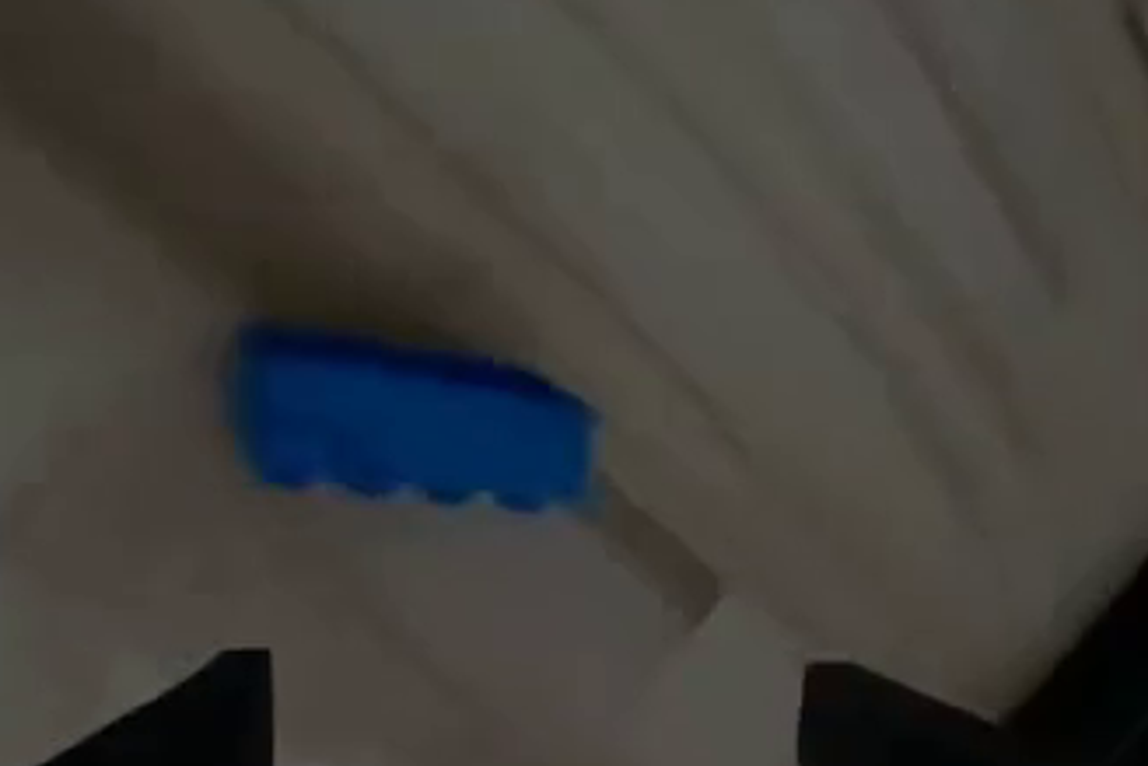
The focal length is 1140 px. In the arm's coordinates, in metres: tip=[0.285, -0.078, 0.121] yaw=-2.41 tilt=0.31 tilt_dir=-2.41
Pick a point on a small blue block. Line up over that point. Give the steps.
Small blue block: pixel (372, 414)
Where the gripper would land: (329, 416)
Offset right in the picture ≈ 0.007 m
Offset up in the picture ≈ 0.000 m
Picture right, in the arm's axes = (cos(yaw), sin(yaw)) = (cos(-2.41), sin(-2.41)) = (-0.744, -0.668)
Picture up, in the arm's axes = (-sin(yaw), cos(yaw)) = (0.668, -0.744)
Move = offset right * picture right + offset up * picture up = 0.007 * (-0.744, -0.668) + 0.000 * (0.668, -0.744) = (-0.005, -0.005) m
Target = tip + move = (0.285, -0.078) + (-0.005, -0.005) = (0.280, -0.083) m
Length of the move = sqrt((-0.005)^2 + (-0.005)^2) = 0.007 m
Lined up already (within 0.02 m)? 0.007 < 0.02, so yes
